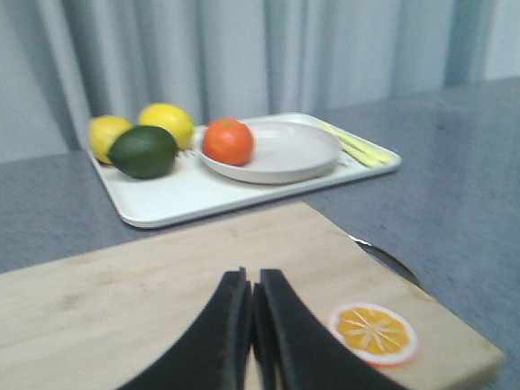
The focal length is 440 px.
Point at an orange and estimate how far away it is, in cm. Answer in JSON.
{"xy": [228, 139], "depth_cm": 56.6}
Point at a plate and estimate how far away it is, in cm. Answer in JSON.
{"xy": [294, 152], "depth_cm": 65.3}
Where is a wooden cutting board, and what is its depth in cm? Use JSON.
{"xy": [58, 332], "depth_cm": 30.6}
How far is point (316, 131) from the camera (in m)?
0.665
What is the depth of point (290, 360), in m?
0.074
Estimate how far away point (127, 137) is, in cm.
54.4
